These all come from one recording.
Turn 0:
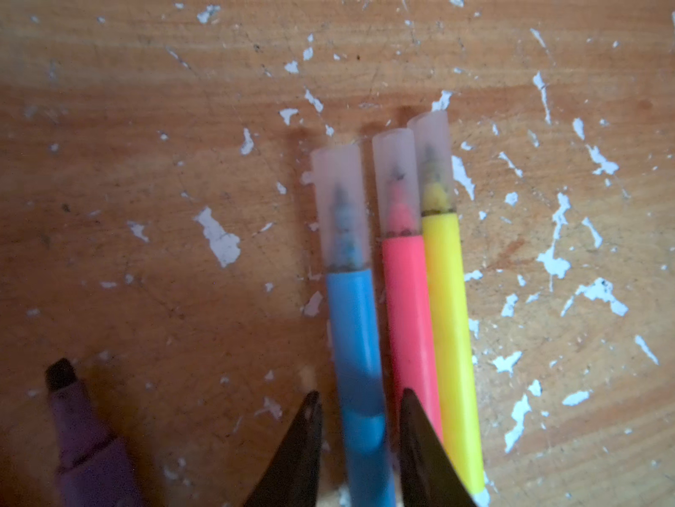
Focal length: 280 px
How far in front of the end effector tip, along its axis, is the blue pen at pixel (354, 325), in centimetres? ~1.3 cm
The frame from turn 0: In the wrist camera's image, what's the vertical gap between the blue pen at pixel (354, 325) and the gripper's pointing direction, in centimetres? Up: 2.2 cm
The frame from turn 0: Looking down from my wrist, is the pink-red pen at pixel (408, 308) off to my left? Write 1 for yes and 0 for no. 0
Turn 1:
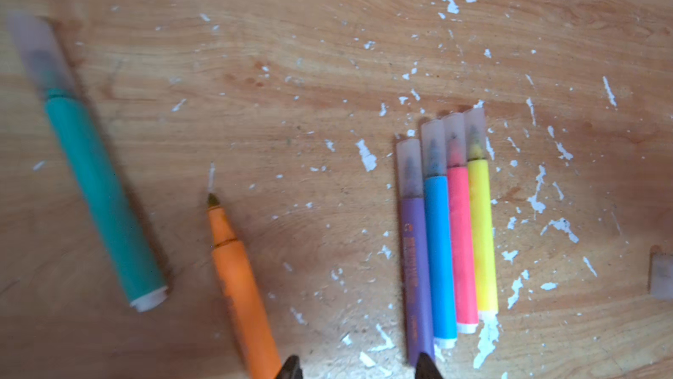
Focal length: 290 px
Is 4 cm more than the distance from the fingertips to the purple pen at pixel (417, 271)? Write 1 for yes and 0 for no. 0
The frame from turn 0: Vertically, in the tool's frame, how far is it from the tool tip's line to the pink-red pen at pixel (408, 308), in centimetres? Up: 2.4 cm
